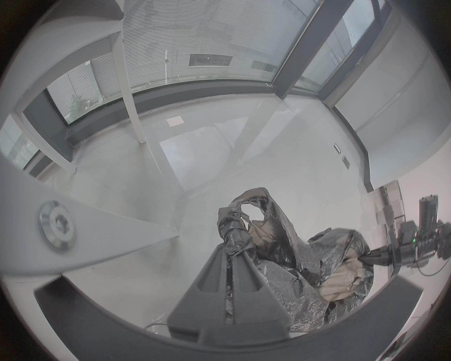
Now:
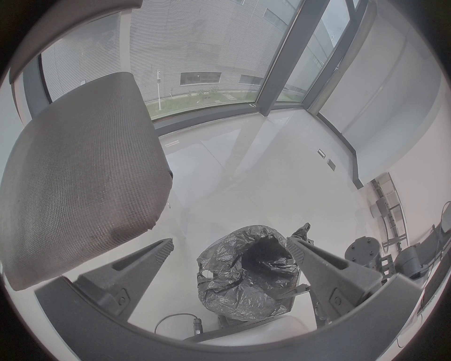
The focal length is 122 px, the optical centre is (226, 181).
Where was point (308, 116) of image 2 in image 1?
[324, 108]
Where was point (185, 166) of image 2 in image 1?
[185, 142]
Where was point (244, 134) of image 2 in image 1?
[258, 114]
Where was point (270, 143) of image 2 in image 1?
[287, 128]
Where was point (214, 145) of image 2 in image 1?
[223, 121]
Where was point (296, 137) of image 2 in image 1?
[312, 127]
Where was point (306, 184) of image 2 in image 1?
[322, 180]
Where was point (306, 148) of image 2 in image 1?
[322, 140]
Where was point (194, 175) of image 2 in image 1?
[196, 155]
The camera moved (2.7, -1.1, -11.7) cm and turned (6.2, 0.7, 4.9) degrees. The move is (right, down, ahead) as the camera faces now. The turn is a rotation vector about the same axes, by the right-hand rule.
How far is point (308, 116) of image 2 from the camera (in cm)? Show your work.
Same point in image 1: (324, 108)
Lens distortion: too large to triangulate
Estimated depth: about 166.9 cm
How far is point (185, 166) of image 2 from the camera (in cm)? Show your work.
Same point in image 1: (185, 142)
Lens distortion: small
With the camera's turn undone = (185, 142) rotated by (-6.2, -0.7, -4.9) degrees = (182, 160)
Parallax in y = 160 - 166 = -6 px, too small to triangulate
Estimated depth: about 58.7 cm
